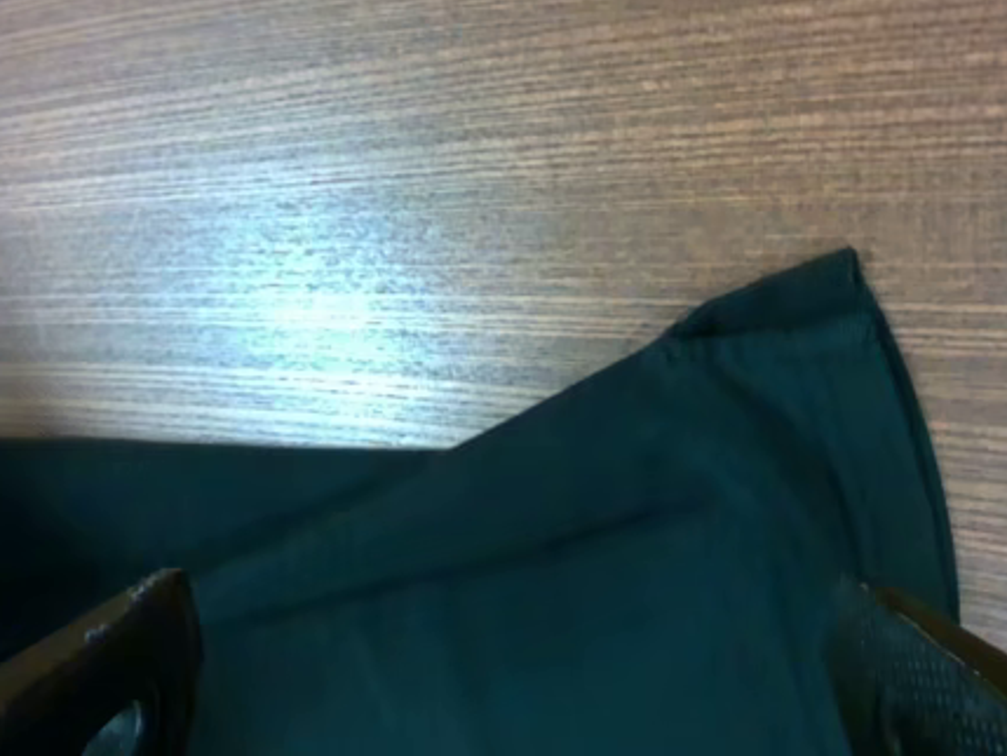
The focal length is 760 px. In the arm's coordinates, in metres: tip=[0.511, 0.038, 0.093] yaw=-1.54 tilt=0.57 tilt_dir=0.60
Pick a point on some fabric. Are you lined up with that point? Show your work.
Fabric: pixel (541, 590)
Spot straight below the gripper: (660, 488)
Gap right in the picture ≈ -0.032 m
Gap up in the picture ≈ -0.029 m
Picture right, in the arm's axes = (cos(yaw), sin(yaw)) = (cos(-1.54), sin(-1.54)) = (0.031, -1.000)
Picture up, in the arm's axes = (-sin(yaw), cos(yaw)) = (1.000, 0.031)
Move = gap right × picture right + gap up × picture up = -0.032 × (0.031, -1.000) + (-0.029) × (1.000, 0.031) = (-0.030, 0.031) m
Goal = tip + move = (0.511, 0.038) + (-0.030, 0.031) = (0.481, 0.069) m
Distance to move = √((-0.030)² + 0.031²) = 0.043 m
Lined up (within 0.02 m)? 0.043 ≥ 0.02, so no
